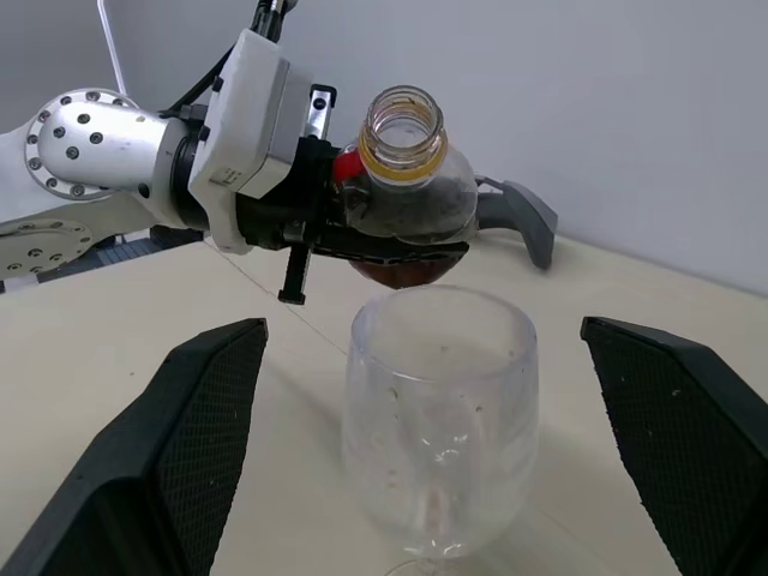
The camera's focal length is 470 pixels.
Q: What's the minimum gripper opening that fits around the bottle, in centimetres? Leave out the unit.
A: 5.2
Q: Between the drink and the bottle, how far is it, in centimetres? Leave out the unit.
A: 5.7
